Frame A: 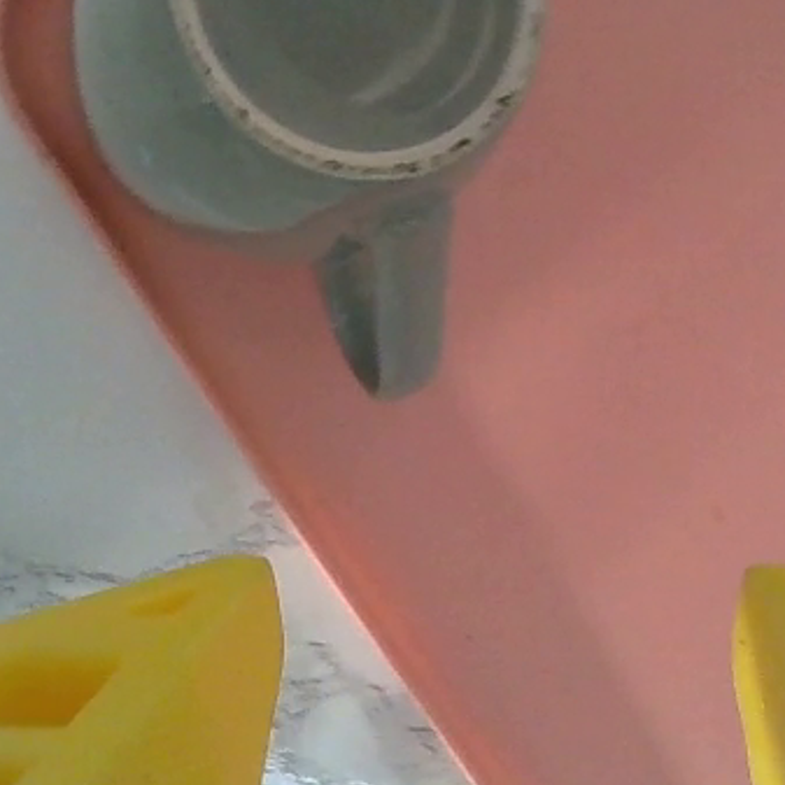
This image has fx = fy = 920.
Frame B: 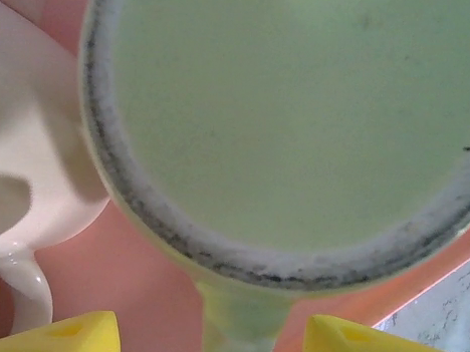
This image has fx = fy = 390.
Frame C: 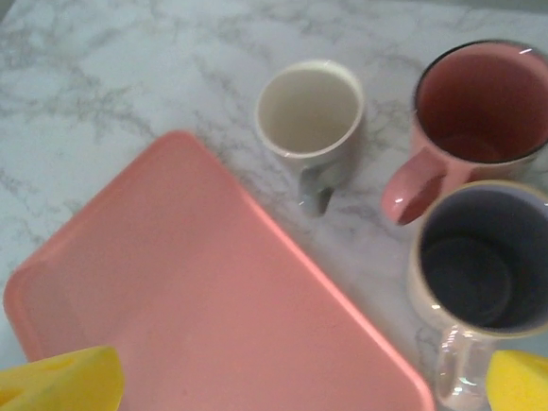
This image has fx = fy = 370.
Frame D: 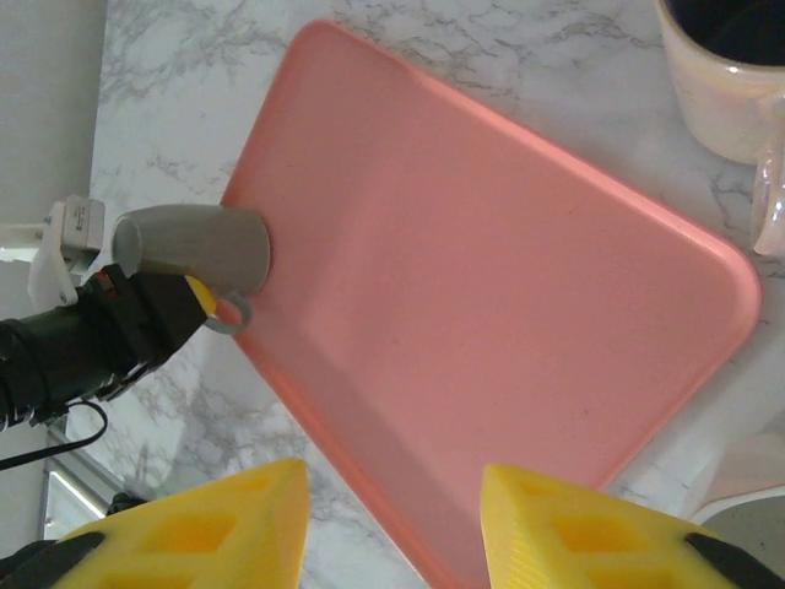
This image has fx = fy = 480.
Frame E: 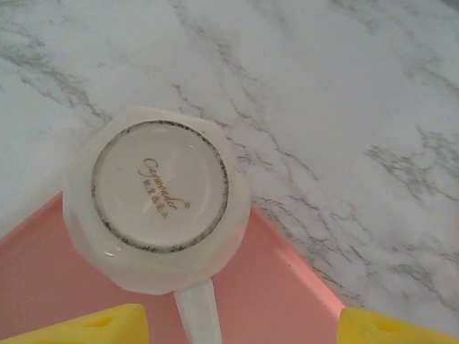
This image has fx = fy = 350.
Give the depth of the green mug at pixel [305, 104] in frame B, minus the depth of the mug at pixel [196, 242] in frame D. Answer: -31.5 cm
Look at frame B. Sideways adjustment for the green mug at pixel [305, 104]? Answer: right 1.3 cm
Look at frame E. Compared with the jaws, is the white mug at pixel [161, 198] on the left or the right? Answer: left
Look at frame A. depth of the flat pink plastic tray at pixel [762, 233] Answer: 27.8 cm
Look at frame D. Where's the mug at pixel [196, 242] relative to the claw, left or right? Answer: left
